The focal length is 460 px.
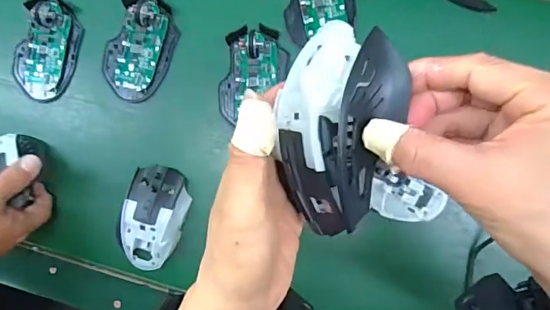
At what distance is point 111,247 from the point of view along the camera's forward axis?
0.538 metres

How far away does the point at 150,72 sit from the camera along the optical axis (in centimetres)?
51.6

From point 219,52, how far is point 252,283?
0.334 m

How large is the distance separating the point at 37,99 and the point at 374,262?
1.412ft

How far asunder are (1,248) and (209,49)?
292 mm

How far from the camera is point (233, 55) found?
1.657 ft

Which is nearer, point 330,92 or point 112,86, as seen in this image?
point 330,92

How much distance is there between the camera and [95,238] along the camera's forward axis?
535mm

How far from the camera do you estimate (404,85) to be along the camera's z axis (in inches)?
9.16

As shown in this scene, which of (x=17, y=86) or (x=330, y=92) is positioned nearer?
(x=330, y=92)

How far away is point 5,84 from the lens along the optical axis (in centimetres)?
52.8

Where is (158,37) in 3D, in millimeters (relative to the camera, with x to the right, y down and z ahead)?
(-130, -131, 514)

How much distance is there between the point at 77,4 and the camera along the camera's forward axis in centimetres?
52.4

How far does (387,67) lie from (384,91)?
12 millimetres

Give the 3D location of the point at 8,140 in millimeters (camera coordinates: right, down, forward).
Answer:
(-291, -16, 487)

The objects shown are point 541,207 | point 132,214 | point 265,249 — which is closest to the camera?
point 541,207

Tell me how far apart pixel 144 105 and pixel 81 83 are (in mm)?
81

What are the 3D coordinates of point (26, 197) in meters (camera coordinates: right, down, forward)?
(-0.255, 0.044, 0.458)

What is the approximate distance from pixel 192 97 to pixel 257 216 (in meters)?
0.323

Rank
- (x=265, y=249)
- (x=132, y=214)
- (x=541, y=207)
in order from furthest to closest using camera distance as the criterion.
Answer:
(x=132, y=214), (x=265, y=249), (x=541, y=207)

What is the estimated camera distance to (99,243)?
0.536 m

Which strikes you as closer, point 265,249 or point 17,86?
point 265,249

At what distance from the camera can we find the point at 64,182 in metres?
0.521
